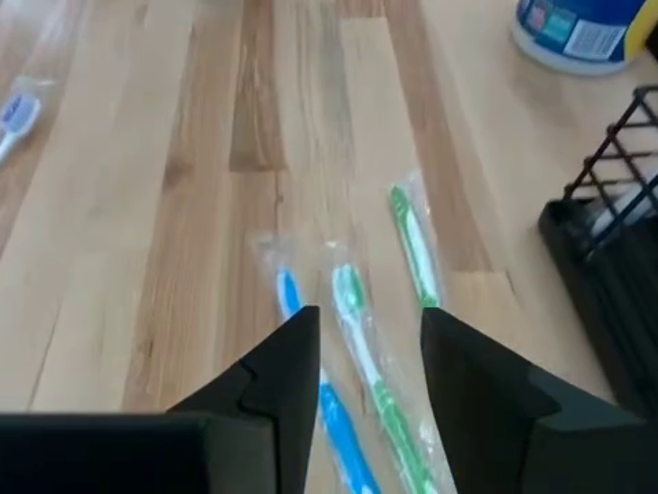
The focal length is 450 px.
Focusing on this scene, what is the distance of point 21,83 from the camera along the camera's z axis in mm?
348

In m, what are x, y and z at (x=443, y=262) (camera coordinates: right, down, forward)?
(0.069, 0.010, 0.267)

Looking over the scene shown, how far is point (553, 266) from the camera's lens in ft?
0.880

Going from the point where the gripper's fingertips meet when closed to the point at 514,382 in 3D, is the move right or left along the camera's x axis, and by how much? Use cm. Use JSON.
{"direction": "right", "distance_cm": 1.8}

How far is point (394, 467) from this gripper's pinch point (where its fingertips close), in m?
0.130

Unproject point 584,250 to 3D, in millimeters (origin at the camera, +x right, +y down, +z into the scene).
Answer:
(149, 2, 258)

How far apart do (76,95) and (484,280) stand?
328mm

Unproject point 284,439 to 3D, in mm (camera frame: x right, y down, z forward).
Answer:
(-6, 27, 63)

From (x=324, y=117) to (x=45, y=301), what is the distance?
0.717 feet

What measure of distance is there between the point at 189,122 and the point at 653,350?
0.321 meters

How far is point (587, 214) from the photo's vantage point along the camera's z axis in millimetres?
263

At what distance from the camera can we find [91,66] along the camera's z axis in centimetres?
36.1

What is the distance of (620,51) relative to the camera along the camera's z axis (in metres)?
0.344

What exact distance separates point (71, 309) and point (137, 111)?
0.162 m

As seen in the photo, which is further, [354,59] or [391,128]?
[354,59]

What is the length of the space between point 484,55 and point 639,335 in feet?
0.855

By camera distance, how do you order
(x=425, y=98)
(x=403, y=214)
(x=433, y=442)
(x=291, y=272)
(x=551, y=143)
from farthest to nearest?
1. (x=425, y=98)
2. (x=551, y=143)
3. (x=403, y=214)
4. (x=291, y=272)
5. (x=433, y=442)

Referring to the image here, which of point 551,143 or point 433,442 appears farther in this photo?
point 551,143

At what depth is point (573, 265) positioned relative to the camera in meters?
0.256

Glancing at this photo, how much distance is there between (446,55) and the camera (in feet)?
1.243

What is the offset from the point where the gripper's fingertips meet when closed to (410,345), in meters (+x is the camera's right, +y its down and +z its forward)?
(0.033, 0.034, 0.130)

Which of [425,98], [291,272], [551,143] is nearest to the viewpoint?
[291,272]

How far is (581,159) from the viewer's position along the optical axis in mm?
316

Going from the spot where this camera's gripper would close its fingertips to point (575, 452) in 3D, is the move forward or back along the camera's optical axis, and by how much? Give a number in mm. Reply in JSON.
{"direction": "back", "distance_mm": 59}

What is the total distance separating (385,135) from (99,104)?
0.218 m

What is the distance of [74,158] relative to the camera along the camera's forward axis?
307 mm
